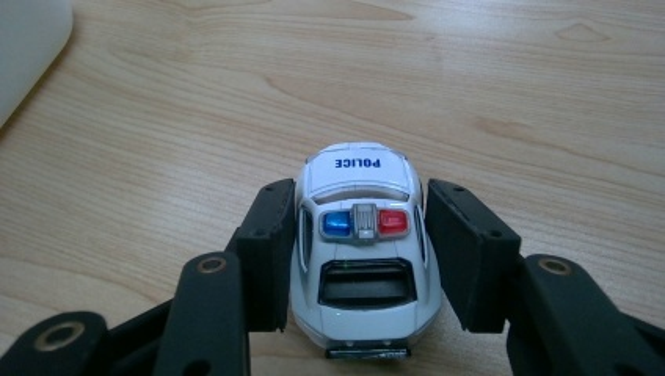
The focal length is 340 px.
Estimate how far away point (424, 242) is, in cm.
8.6
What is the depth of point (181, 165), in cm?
13.6
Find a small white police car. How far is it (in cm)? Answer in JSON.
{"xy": [366, 284], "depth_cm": 8.1}
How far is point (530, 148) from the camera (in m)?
0.13
